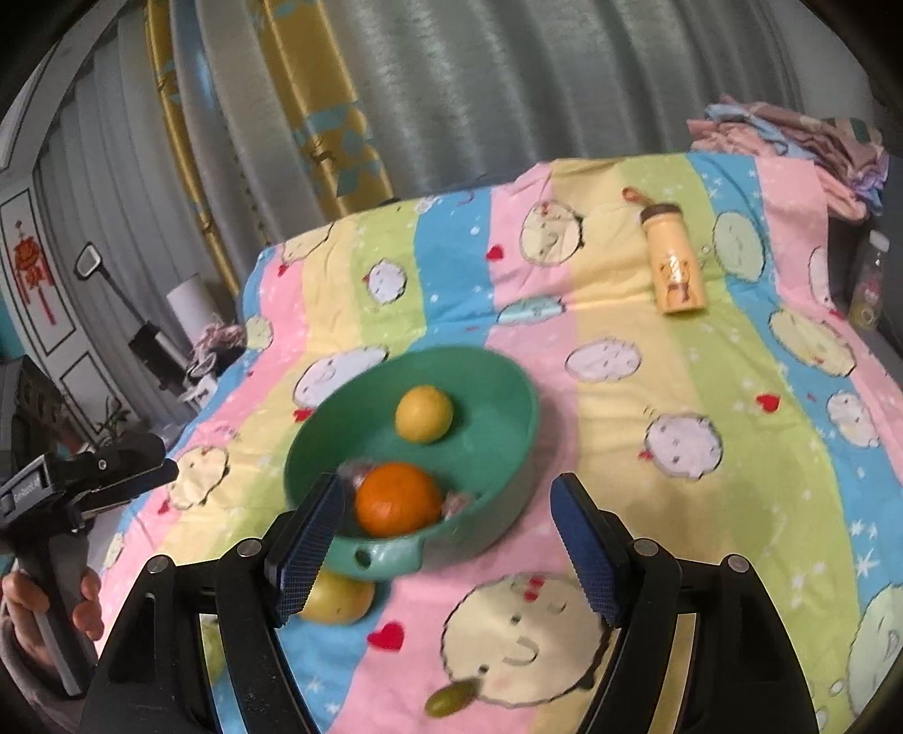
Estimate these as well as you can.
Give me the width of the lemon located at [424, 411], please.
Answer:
Close to 5.4 centimetres.
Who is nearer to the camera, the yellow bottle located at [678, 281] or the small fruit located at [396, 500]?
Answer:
That would be the small fruit.
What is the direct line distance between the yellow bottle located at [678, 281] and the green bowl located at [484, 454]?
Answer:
approx 30.8 centimetres
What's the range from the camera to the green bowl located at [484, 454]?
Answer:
It's 30.9 centimetres away.
